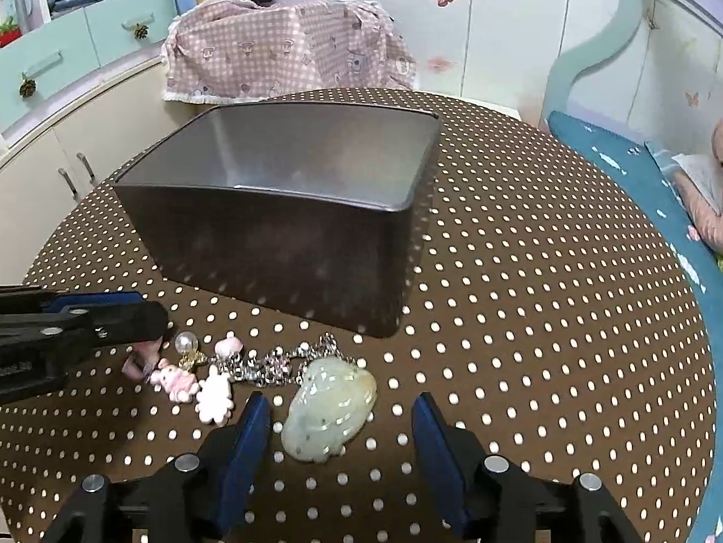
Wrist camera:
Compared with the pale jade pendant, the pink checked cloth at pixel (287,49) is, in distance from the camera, farther.
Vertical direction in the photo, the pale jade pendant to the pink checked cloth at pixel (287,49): up.
